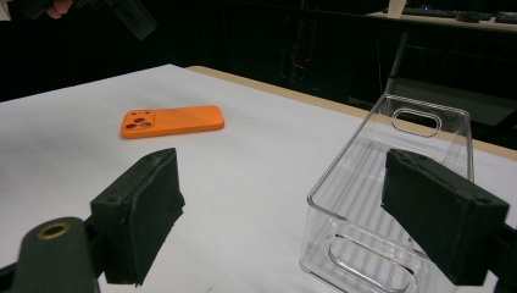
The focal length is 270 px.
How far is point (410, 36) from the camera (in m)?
1.538
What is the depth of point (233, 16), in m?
1.561
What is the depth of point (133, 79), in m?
0.595
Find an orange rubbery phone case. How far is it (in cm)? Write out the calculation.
Pixel: (145, 123)
Edge pixels: (123, 125), (222, 118)
Apparent span = √((222 − 123)² + (125 − 118)²) = 99 px
Actual span ≈ 14.7 cm
Depth = focal length × actual span / apparent span = 270 × 14.7 / 99 = 40.1 cm
